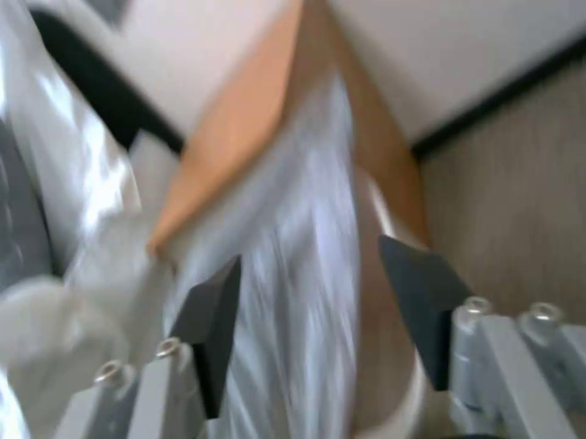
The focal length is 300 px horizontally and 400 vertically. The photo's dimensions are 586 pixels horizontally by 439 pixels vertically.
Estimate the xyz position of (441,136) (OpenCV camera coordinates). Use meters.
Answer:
(0.359, -0.160, 0.714)

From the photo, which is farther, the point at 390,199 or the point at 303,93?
the point at 390,199

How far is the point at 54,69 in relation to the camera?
25.19 inches

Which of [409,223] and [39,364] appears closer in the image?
[39,364]

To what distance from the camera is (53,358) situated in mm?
421

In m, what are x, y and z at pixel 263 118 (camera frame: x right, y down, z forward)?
(-0.039, -0.102, 0.382)

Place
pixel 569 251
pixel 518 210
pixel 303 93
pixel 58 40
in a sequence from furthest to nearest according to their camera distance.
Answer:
pixel 58 40 > pixel 518 210 > pixel 569 251 > pixel 303 93

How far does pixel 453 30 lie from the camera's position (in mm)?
569

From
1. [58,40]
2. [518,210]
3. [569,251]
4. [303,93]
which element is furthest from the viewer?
[58,40]

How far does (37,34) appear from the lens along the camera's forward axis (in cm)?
62.6

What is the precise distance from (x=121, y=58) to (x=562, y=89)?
3.148 feet

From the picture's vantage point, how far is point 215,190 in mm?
433

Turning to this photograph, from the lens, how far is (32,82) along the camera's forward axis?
619mm

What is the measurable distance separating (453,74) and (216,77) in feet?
1.743

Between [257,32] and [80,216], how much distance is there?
49.6cm

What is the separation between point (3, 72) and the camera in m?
0.589

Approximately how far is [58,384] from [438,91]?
810 millimetres

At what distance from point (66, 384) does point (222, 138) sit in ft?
1.221

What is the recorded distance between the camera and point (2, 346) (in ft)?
1.212

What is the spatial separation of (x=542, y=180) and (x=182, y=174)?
0.697m

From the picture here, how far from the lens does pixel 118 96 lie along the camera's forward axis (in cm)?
71.2

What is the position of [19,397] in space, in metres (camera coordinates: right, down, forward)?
(-0.352, 0.168, 0.376)

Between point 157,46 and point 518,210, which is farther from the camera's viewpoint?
point 157,46
